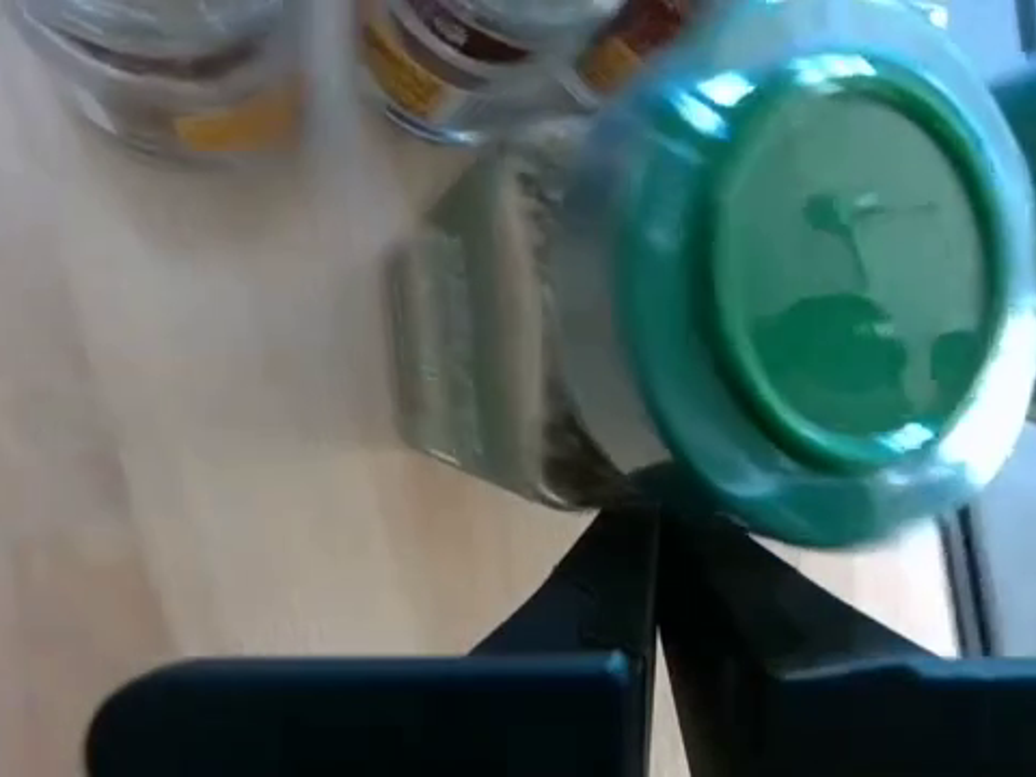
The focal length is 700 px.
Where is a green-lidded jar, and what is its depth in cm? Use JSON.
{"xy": [799, 290], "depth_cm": 7.6}
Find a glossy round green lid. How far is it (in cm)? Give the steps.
Location: (851, 279)
Opposite edges: (813, 84), (880, 464)
Size in pixels = sqrt((880 - 813)^2 + (464 - 84)^2) = 386 px
True size ≈ 4.2 cm
Distance from the camera = focal length * true size / size in pixels = 700 * 4.2 / 386 = 7.6 cm
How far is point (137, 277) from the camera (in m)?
0.125
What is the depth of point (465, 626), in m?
0.152
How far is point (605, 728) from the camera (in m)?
0.035
